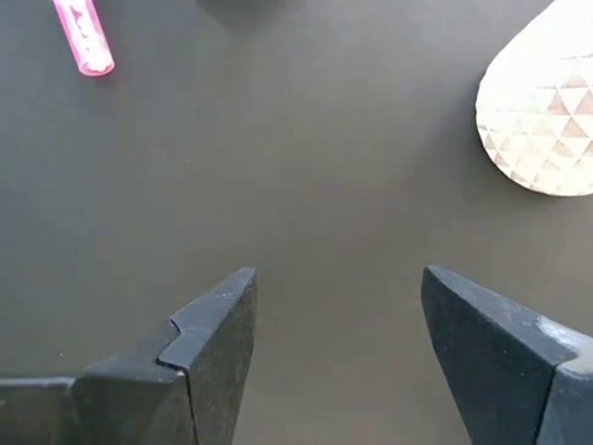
If one arm comes in from the left edge of the photo and another from the right, which arm is farther from the plant pot @ 583,136, right or left?
=> left
Scanning the gripper right-to-left across the camera view, does it line up with the pink bottle @ 100,61 after or before crossing where it is now?
=> after
